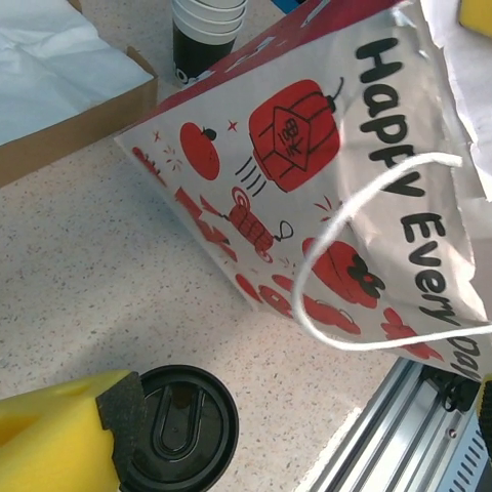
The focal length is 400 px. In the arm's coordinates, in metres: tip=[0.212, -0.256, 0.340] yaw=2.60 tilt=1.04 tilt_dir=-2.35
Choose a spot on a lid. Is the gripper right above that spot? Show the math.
Lid: pixel (187, 440)
Spot straight below the gripper: (192, 444)
Error right in the picture ~ -0.004 m
Error up in the picture ~ 0.002 m
Picture right, in the arm's axes = (cos(yaw), sin(yaw)) = (cos(2.60), sin(2.60)) = (-0.857, 0.516)
Picture up, in the arm's axes = (-sin(yaw), cos(yaw)) = (-0.516, -0.857)
Move = error right * picture right + error up * picture up = -0.004 * (-0.857, 0.516) + 0.002 * (-0.516, -0.857) = (0.002, -0.004) m
New position = tip + move = (0.212, -0.256) + (0.002, -0.004) = (0.214, -0.260) m
Length of the move = sqrt(0.002**2 + (-0.004)**2) = 0.004 m
Lined up (within 0.02 m)? 0.004 < 0.02, so yes
